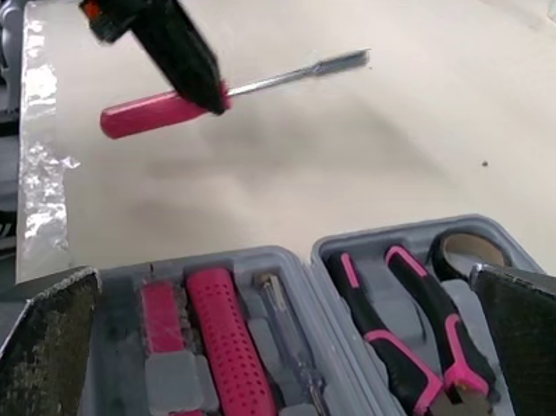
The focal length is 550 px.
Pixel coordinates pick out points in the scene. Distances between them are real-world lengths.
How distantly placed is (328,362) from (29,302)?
0.19m

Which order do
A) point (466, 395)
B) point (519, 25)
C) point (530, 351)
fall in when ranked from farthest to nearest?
point (519, 25)
point (466, 395)
point (530, 351)

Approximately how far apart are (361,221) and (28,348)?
28.7cm

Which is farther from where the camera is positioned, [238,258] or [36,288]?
[238,258]

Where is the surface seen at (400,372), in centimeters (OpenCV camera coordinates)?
(5.3, 7.2, 23.6)

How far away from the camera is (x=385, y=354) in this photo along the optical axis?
24.5cm

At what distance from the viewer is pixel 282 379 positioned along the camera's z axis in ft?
0.78

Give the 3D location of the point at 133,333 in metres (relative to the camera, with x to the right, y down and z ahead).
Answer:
(-0.070, 0.060, 0.252)

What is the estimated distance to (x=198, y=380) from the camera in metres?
0.23

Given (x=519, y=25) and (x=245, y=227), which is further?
(x=519, y=25)

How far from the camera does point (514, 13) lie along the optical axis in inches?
27.25

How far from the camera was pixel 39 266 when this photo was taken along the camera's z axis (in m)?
0.30

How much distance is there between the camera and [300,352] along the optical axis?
9.70 inches

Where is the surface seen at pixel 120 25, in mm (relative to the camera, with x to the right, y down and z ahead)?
(-86, -99, 297)

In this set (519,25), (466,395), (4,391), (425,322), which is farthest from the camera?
(519,25)

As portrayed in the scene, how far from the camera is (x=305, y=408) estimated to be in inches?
8.73

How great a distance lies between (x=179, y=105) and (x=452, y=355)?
21.5 centimetres

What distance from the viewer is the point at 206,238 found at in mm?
322

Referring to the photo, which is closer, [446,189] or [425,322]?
[425,322]

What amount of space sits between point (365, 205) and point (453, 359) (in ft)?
0.45

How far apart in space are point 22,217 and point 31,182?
38mm

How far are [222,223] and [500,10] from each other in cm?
53.5

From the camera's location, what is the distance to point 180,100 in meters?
0.34
